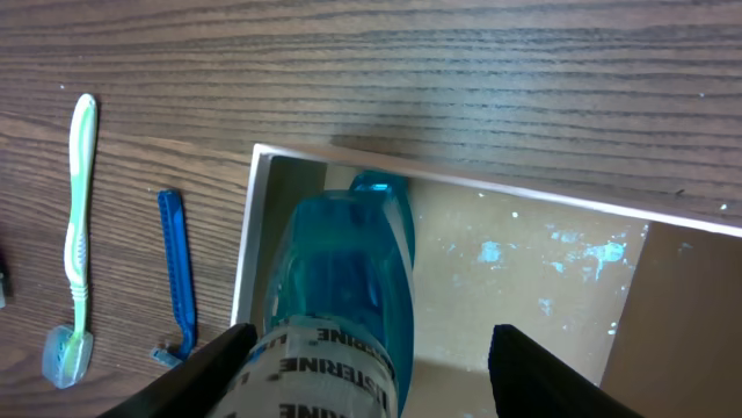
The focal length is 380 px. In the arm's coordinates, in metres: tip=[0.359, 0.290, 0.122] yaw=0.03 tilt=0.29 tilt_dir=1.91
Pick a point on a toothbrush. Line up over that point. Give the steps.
Toothbrush: pixel (67, 347)
Where the gripper would land: (388, 234)
Error right in the picture ≈ -0.207 m
Error up in the picture ≈ -0.079 m
Picture right, in the arm's axes = (cos(yaw), sin(yaw)) = (cos(0.03), sin(0.03)) = (1.000, 0.030)
Picture up, in the arm's axes = (-sin(yaw), cos(yaw)) = (-0.030, 1.000)
Move = error right * picture right + error up * picture up = -0.207 * (1.000, 0.030) + (-0.079) * (-0.030, 1.000) = (-0.205, -0.085) m
New position = tip + move = (0.359, 0.290) + (-0.205, -0.085) = (0.154, 0.205) m
Length of the move = sqrt((-0.205)^2 + (-0.085)^2) = 0.222 m
Lined up before moving (within 0.02 m)? 0.222 >= 0.02, so no
